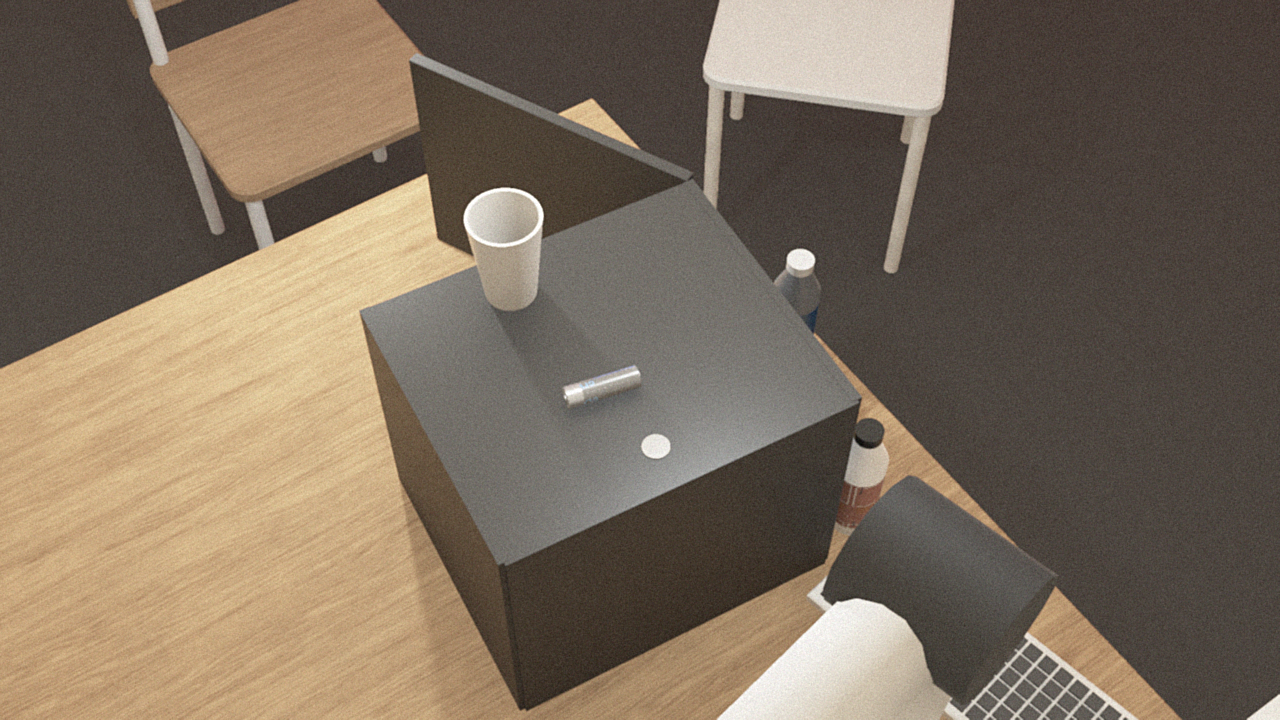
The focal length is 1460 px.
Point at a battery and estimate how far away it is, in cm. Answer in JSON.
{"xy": [602, 387], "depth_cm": 132.4}
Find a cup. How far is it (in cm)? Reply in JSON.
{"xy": [509, 261], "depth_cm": 133.3}
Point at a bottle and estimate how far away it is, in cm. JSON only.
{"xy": [862, 475], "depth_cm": 150.4}
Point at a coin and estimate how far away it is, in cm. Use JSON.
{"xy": [655, 446], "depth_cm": 130.6}
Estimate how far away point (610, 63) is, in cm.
336.3
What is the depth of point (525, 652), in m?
1.374
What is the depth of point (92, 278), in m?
2.968
